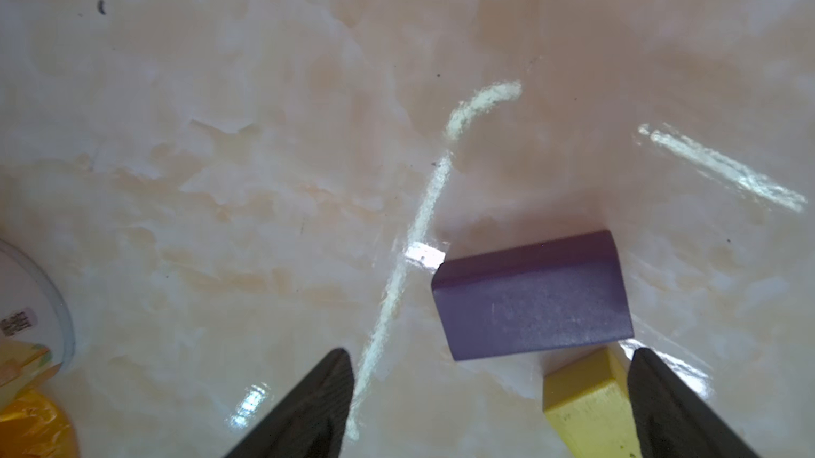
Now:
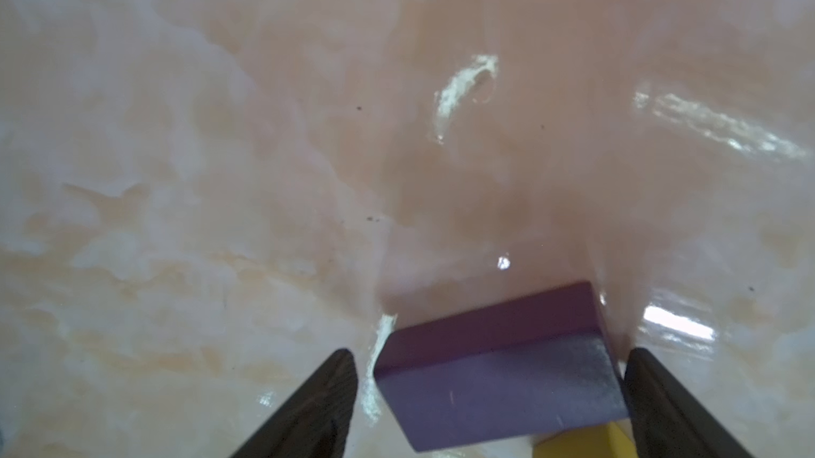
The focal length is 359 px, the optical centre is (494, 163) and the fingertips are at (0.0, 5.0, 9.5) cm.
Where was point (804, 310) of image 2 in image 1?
[770, 263]
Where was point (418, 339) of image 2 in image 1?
[465, 266]
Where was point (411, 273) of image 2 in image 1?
[460, 213]
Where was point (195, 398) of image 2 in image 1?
[258, 317]
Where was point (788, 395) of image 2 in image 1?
[758, 334]
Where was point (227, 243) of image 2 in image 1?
[314, 178]
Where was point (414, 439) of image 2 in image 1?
[454, 348]
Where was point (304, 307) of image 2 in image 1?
[367, 237]
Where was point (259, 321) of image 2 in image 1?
[327, 248]
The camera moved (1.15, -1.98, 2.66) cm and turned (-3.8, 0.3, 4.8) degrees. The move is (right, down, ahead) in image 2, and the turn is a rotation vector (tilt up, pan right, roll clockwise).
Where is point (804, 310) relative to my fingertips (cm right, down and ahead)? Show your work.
Match in image 1: (770, 263)
Lens distortion: small
With the camera's turn undone = (770, 263) rotated by (3.8, -0.3, -4.8) degrees = (769, 215)
Parallax in y = 215 − 310 = -95 px
Pixels from centre = 215 − 163 = 52 px
Depth = (focal length × move down − pixels from centre × move ahead) ÷ parallax = (359 × (-1.98) − 52 × 2.66) ÷ (-95) = (-710.82 − 138.32) ÷ (-95) = -849.14 ÷ (-95) = 8.9 cm
Right of the camera ≈ 7.7 cm
Down from the camera ≈ 3.4 cm
Offset = (right, down, depth) − fingertips = (7.7, 3.4, 8.9) − (0.0, 5.0, 9.5) = (7.7, -1.6, -0.6) cm
Would the fingertips close on that exact spot? no
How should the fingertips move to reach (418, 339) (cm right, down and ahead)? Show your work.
Match in image 1: (465, 266)
Lens distortion: small
With the camera's turn undone = (465, 266) rotated by (3.8, -0.3, -4.8) degrees = (471, 243)
Parallax in y = 243 − 339 = -96 px
Pixels from centre = 243 − 163 = 80 px
Depth = (focal length × move down − pixels from centre × move ahead) ÷ parallax = (359 × (-1.98) − 80 × 2.66) ÷ (-96) = (-710.82 − 212.8) ÷ (-96) = -923.62 ÷ (-96) = 9.6 cm
Right of the camera ≈ -2.0 cm
Down from the camera ≈ 4.4 cm
Offset = (right, down, depth) − fingertips = (-2.0, 4.4, 9.6) − (0.0, 5.0, 9.5) = (-2.0, -0.6, 0.1) cm
Would the fingertips close on that exact spot? maybe
